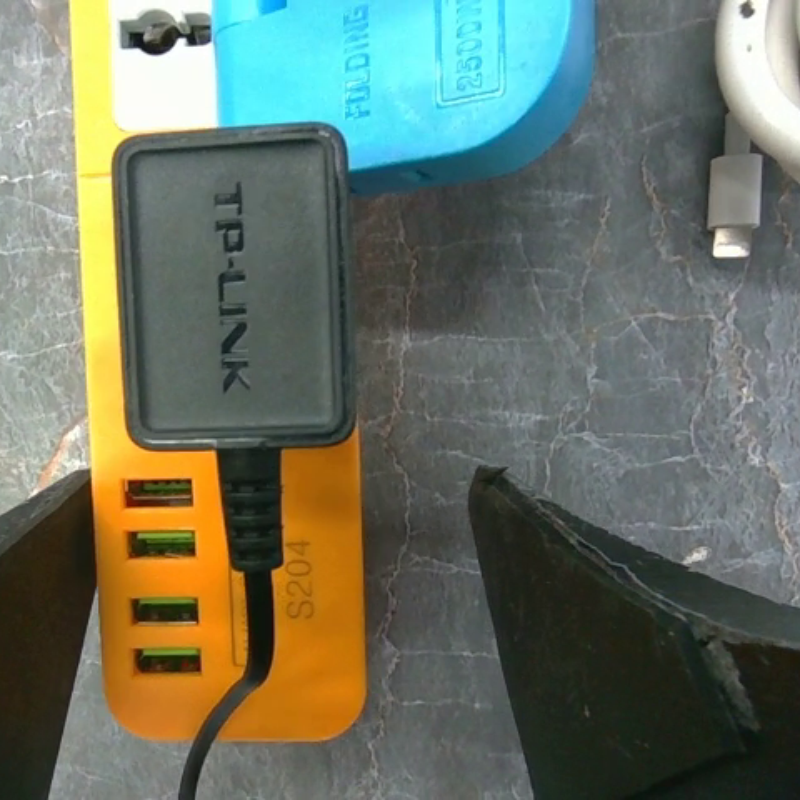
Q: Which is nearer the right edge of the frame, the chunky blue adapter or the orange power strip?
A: The chunky blue adapter.
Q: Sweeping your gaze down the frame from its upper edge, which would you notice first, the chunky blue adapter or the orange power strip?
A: The chunky blue adapter.
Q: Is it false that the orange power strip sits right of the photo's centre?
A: Yes.
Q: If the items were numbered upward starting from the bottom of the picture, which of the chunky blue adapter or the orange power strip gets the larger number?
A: The chunky blue adapter.
